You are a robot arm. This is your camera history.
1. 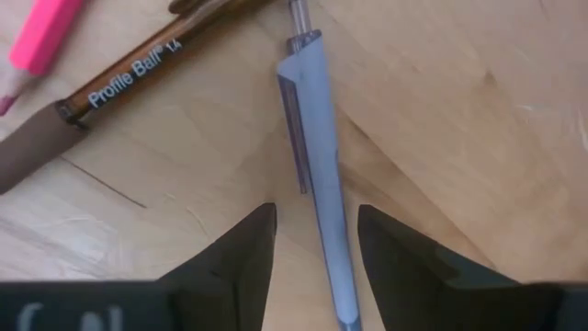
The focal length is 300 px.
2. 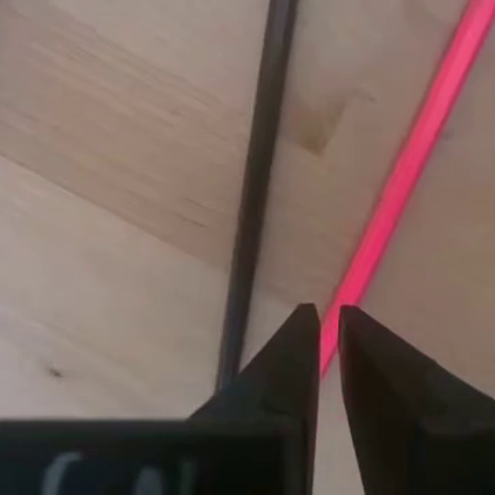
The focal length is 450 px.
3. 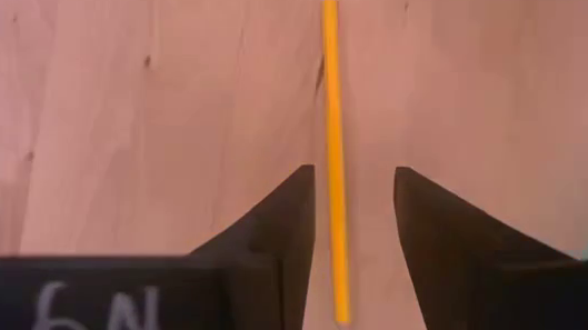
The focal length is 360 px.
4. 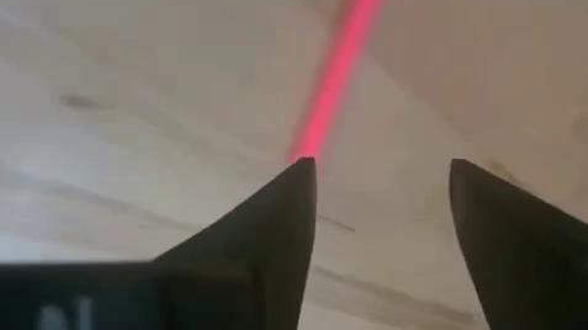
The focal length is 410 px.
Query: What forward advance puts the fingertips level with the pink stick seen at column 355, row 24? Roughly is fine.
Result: About 4 centimetres
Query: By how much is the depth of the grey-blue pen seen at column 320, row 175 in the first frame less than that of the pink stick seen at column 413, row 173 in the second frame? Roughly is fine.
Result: 3 centimetres
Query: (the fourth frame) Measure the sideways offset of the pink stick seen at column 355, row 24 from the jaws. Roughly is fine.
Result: Left by 1 centimetre
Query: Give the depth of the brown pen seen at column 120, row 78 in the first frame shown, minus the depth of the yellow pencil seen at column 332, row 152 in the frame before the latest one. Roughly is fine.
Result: -11 centimetres
